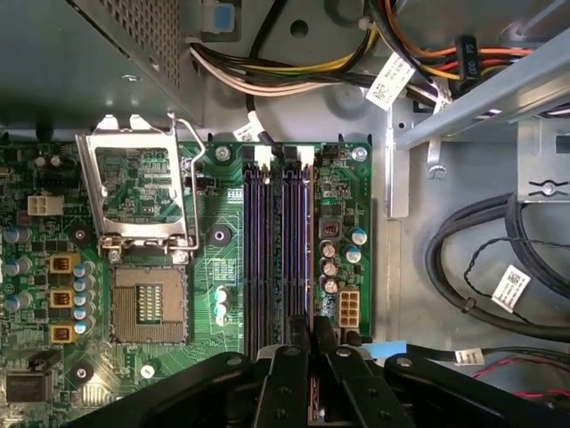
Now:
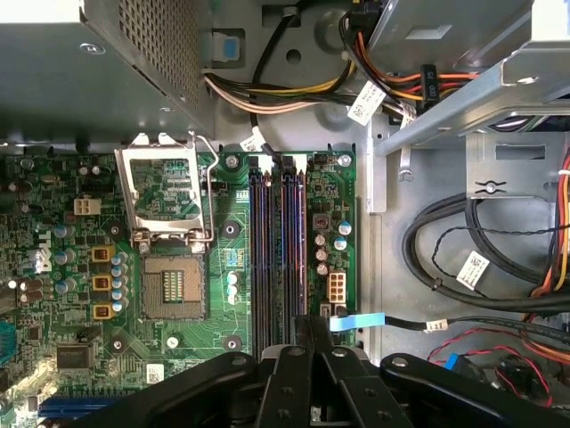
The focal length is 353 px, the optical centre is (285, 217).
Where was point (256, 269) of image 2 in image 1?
[250, 284]
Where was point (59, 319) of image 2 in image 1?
[10, 341]
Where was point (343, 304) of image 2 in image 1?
[356, 329]
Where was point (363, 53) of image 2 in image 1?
[389, 15]
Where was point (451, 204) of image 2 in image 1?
[486, 209]
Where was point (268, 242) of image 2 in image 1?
[265, 251]
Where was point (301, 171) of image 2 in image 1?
[307, 166]
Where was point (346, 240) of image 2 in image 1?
[360, 250]
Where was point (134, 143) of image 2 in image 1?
[100, 127]
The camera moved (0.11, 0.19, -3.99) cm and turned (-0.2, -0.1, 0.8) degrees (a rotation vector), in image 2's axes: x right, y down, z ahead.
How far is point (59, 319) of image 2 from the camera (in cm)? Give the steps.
In image 1: (10, 341)
Lens distortion: small
Without the rotation = (10, 341) rotated by (0.2, 0.1, -0.8) degrees = (13, 343)
Parallax in x = 13 - 59 = -46 px
Pixels from centre = 13 - 285 = -272 px
Depth = (focal length * move right - pixels from centre * move ahead) / parallax = (353 * 0.11 - (-272) * (-3.99)) / (-46) = (38.83 - 1085.28) / (-46) = -1046.45 / (-46) = 22.7 cm
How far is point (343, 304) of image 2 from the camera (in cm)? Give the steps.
In image 1: (356, 329)
Lens distortion: small
Without the rotation = (356, 329) rotated by (0.2, 0.1, -0.8) degrees = (358, 327)
Parallax in y = 327 - 304 = 23 px
Pixels from centre = 327 - 217 = 110 px
Depth = (focal length * move down - pixels from centre * move ahead) / parallax = (353 * 0.19 - 110 * (-3.99)) / 23 = (67.07 - (-438.9)) / 23 = 505.97 / 23 = 22.0 cm
